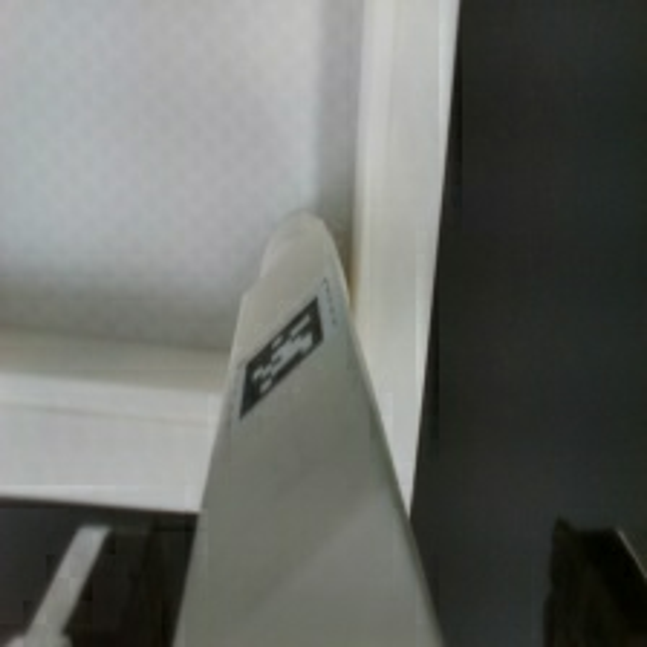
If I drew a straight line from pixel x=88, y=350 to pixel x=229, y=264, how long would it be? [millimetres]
57 millimetres.
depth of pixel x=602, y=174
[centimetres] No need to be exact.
19 centimetres.
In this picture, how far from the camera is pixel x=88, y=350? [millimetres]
179 millimetres.
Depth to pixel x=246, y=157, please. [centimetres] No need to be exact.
18 centimetres.
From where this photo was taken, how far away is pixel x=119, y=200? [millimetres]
179 millimetres.
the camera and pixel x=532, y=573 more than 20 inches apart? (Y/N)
N.
